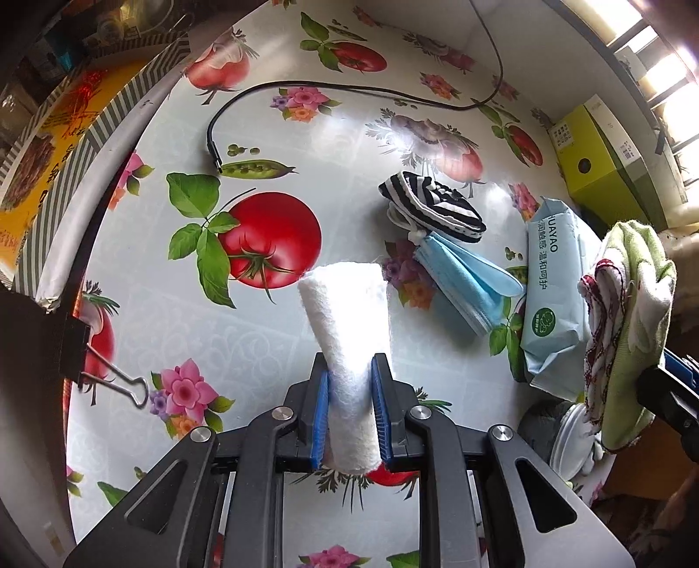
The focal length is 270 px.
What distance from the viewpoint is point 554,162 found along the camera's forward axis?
0.933 ft

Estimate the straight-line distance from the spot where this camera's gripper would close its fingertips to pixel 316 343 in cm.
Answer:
4.0

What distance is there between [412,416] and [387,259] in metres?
0.125

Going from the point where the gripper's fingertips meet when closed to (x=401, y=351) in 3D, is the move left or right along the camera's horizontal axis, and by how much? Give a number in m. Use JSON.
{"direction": "right", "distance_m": 0.036}

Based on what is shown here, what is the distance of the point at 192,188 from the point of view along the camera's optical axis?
161 mm

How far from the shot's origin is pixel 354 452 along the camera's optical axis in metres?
0.110

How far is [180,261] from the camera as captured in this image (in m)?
0.153

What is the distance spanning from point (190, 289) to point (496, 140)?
34.8cm

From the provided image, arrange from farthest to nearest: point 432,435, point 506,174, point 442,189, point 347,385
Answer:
point 506,174
point 442,189
point 347,385
point 432,435

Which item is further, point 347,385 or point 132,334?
point 132,334

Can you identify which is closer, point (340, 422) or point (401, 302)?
point (340, 422)

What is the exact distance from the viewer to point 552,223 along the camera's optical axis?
0.614 feet

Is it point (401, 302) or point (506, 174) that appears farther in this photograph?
point (506, 174)

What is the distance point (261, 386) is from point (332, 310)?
8.1cm

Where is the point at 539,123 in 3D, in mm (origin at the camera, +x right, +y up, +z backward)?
(331, 293, -303)

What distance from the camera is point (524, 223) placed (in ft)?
0.749

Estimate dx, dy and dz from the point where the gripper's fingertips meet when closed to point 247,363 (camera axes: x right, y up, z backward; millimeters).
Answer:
(-62, -8, -23)

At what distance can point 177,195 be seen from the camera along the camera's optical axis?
157 mm

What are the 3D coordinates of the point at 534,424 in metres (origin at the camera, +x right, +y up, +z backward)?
(0.167, -0.117, -0.176)

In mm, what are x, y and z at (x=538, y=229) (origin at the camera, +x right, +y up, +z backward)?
(181, 61, -204)

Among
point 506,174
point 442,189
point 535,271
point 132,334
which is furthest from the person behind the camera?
point 506,174

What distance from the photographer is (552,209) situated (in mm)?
193

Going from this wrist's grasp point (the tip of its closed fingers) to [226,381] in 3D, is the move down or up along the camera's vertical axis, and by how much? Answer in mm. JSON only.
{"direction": "down", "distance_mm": 20}

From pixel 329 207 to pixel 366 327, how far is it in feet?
0.327

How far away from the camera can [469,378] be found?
0.184 metres

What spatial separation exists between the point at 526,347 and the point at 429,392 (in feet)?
0.323

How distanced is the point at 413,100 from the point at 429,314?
0.737ft
